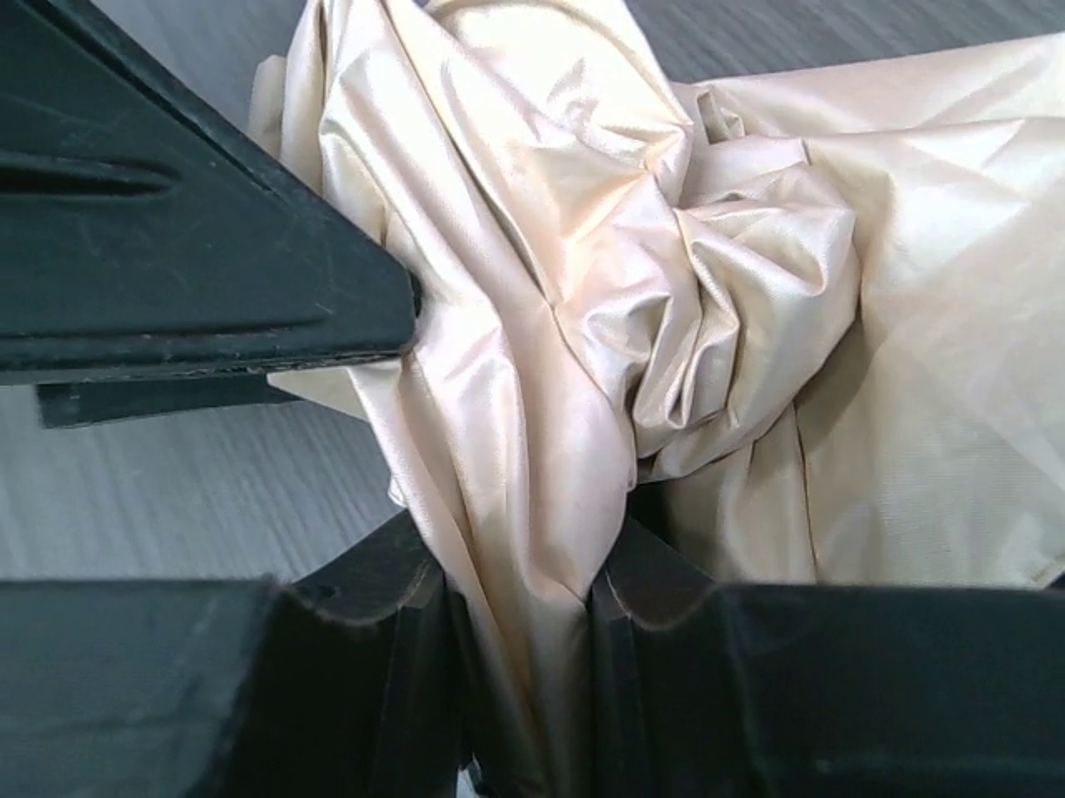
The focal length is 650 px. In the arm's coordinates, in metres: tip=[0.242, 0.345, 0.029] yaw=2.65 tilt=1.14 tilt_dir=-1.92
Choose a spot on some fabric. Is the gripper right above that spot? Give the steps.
Fabric: pixel (771, 295)
Going straight down, the gripper lands at: (522, 476)
Offset right in the picture ~ 0.053 m
Offset up in the picture ~ 0.019 m
Picture right, in the arm's axes = (cos(yaw), sin(yaw)) = (cos(2.65), sin(2.65)) = (-0.882, 0.472)
Picture up, in the arm's axes = (-sin(yaw), cos(yaw)) = (-0.472, -0.882)
Move = offset right * picture right + offset up * picture up = 0.053 * (-0.882, 0.472) + 0.019 * (-0.472, -0.882) = (-0.056, 0.008) m
New position = tip + move = (0.242, 0.345) + (-0.056, 0.008) = (0.186, 0.353) m
Distance to move = sqrt((-0.056)**2 + 0.008**2) = 0.057 m
Lined up (within 0.02 m)? 0.057 >= 0.02, so no
